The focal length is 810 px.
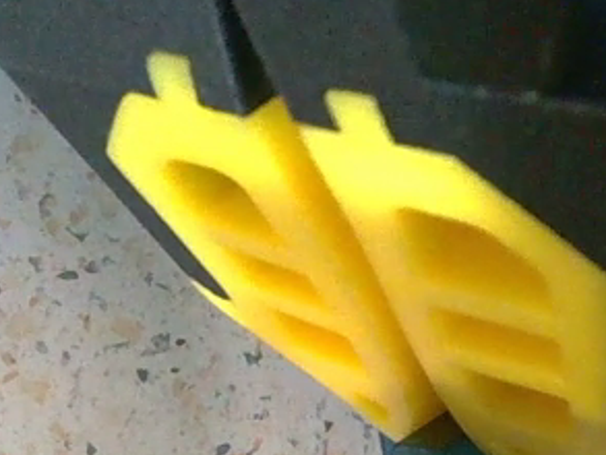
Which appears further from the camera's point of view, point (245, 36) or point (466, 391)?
point (466, 391)

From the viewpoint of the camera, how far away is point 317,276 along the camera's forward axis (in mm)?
67

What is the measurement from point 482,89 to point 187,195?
0.04 meters

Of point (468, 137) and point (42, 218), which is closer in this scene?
point (468, 137)

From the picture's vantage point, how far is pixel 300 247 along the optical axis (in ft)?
0.21

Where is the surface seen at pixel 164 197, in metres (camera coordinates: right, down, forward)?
(-0.012, -0.002, 0.071)

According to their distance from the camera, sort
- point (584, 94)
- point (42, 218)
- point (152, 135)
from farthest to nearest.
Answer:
point (42, 218), point (152, 135), point (584, 94)

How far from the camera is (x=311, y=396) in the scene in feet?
0.48

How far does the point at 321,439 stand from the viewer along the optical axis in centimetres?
14.7

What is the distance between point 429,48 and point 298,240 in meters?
0.03

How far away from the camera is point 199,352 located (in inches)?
5.36

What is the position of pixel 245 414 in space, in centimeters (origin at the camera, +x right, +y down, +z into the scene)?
(-1.0, 3.2, 13.9)

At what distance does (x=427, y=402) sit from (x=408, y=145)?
47 millimetres

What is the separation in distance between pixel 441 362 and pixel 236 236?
21 millimetres

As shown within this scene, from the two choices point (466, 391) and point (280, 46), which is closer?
point (280, 46)

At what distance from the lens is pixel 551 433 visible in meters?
0.07

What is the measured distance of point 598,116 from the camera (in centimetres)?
3.6

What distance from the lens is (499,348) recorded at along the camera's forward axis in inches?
2.45

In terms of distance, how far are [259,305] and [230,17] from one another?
0.04 metres

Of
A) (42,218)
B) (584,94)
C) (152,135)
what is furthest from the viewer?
(42,218)

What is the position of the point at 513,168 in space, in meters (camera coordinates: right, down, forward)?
(0.011, -0.003, 0.042)

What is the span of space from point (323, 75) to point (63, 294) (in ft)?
0.30

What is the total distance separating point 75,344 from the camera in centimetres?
12.4
